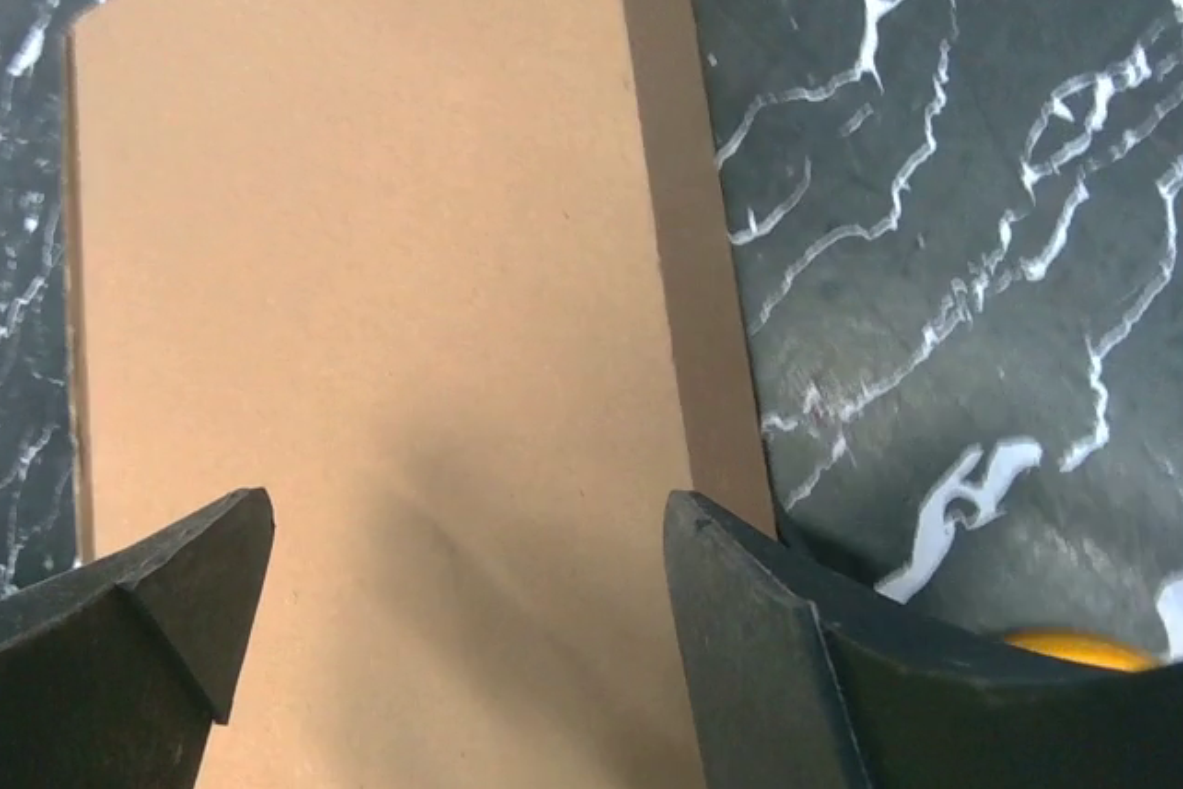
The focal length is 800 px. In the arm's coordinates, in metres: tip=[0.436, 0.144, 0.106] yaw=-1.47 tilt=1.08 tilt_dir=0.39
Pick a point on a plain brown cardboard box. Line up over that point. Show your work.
Plain brown cardboard box: pixel (402, 277)
Going straight down, the gripper lands at: (528, 509)
Error right in the picture ≈ -0.032 m
Error up in the picture ≈ 0.057 m
Picture right, in the arm's axes = (cos(yaw), sin(yaw)) = (cos(-1.47), sin(-1.47)) = (0.101, -0.995)
Picture up, in the arm's axes = (-sin(yaw), cos(yaw)) = (0.995, 0.101)
Move = error right × picture right + error up × picture up = -0.032 × (0.101, -0.995) + 0.057 × (0.995, 0.101) = (0.053, 0.038) m
Goal = tip + move = (0.436, 0.144) + (0.053, 0.038) = (0.489, 0.182) m
Distance to move = √(0.053² + 0.038²) = 0.065 m
Lined up to begin with (within 0.02 m)? 0.065 ≥ 0.02, so no
